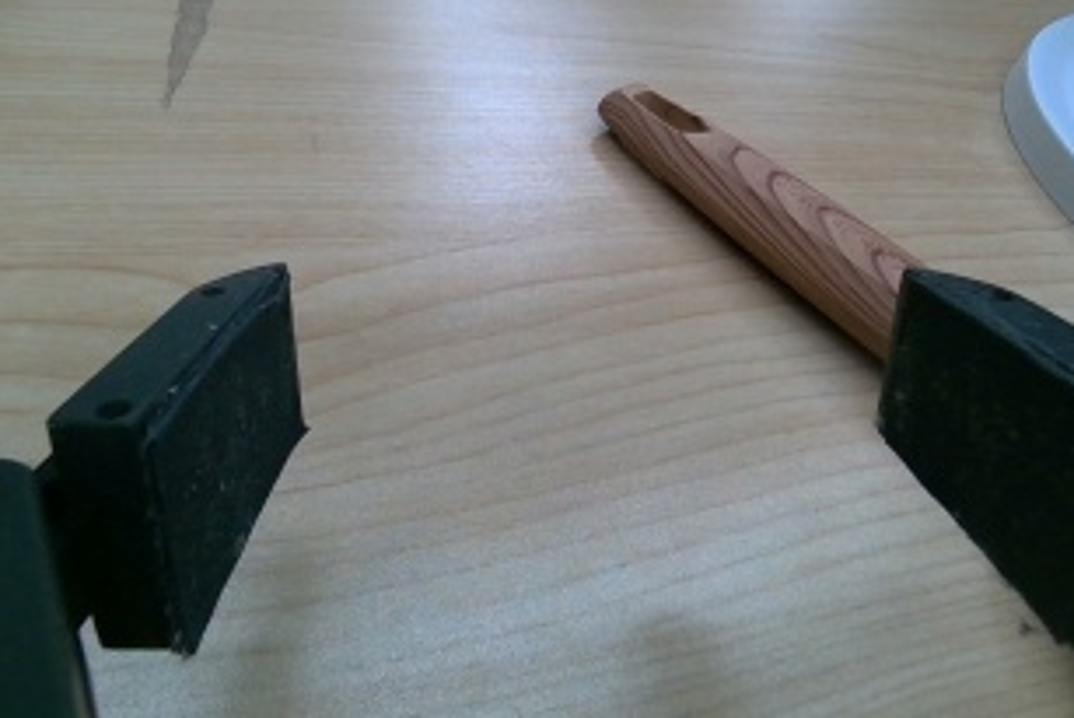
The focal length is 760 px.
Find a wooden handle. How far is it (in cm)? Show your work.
Pixel: (820, 250)
Endpoints: (735, 240), (785, 173)
Size in the image = sqrt((785 - 735)^2 + (240 - 173)^2) = 84 px
Physical size ≈ 1.9 cm
Depth = focal length * physical size / size in the image = 760 * 1.9 / 84 = 17.2 cm
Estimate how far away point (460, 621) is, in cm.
11.4
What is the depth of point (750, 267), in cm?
17.6
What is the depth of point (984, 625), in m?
0.125
